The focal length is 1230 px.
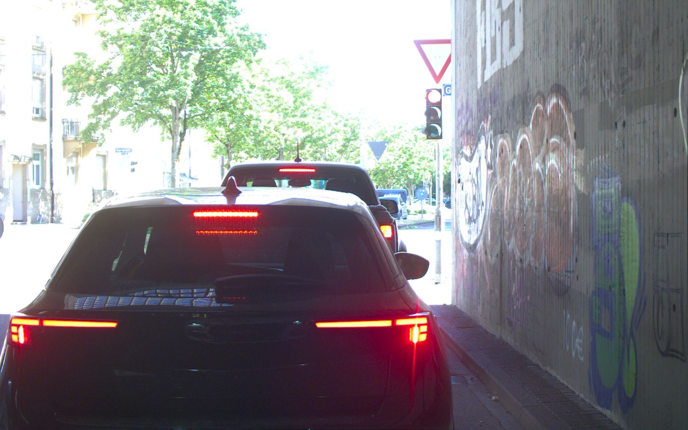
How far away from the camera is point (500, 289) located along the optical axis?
1257cm

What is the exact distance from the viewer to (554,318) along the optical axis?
9.81 metres

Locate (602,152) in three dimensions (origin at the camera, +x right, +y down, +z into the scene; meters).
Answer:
(1.73, -0.38, 8.14)

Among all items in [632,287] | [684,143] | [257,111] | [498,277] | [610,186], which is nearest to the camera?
[684,143]

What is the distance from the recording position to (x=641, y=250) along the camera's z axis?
7.17m

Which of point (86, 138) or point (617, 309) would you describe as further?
point (86, 138)

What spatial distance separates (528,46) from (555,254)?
2178mm

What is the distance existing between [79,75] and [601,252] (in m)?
56.2

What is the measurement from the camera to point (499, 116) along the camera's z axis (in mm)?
12665

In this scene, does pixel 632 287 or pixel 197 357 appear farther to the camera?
pixel 632 287

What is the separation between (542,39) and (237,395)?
21.7 ft

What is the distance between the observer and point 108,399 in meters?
4.41

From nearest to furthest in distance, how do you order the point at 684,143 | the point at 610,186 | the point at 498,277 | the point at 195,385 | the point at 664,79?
the point at 195,385 < the point at 684,143 < the point at 664,79 < the point at 610,186 < the point at 498,277

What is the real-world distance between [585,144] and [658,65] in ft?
5.85

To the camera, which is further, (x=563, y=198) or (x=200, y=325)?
(x=563, y=198)

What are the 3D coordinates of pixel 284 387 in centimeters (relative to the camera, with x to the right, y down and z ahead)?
(-20, 62, 434)

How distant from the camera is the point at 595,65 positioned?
831cm

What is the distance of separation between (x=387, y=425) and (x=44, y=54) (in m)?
56.7

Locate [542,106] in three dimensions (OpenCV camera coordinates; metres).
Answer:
(1.69, -0.86, 10.32)

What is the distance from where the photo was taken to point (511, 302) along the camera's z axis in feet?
39.2

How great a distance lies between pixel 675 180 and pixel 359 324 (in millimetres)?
2755

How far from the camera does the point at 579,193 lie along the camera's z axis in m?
8.88

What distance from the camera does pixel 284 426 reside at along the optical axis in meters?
4.34
